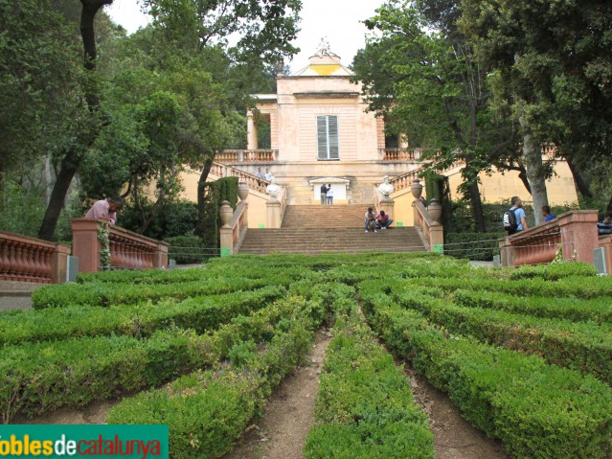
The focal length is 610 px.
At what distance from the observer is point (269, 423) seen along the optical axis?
4.00 metres

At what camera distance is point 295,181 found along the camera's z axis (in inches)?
1345

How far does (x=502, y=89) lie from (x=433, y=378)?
1175 cm

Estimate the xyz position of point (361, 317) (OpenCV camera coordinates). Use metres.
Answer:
(0.54, 0.85, 5.91)

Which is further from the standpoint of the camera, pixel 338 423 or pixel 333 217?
pixel 333 217

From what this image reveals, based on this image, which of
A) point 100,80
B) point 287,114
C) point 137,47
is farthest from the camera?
point 287,114

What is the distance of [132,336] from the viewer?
15.7 feet

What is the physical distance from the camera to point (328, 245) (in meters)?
20.7

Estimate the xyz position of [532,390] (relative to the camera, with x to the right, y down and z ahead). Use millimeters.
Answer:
(1244, 882, 3313)

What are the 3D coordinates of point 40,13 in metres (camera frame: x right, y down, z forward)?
(-4.22, -3.43, 9.81)

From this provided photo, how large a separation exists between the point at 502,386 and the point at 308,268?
7.02 meters

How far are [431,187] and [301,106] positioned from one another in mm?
15041

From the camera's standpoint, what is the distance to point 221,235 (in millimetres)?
20427

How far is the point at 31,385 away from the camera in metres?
3.72

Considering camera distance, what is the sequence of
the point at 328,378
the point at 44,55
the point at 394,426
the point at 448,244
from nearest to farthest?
1. the point at 394,426
2. the point at 328,378
3. the point at 44,55
4. the point at 448,244

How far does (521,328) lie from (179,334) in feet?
8.56

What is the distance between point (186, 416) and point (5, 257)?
7931 millimetres

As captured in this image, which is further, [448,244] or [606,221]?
[448,244]

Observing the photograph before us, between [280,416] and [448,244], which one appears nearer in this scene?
[280,416]

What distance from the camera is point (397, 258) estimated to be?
14.0 m

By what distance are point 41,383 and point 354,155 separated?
3156 centimetres

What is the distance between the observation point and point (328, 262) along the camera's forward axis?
38.3 ft

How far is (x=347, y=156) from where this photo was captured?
3456cm
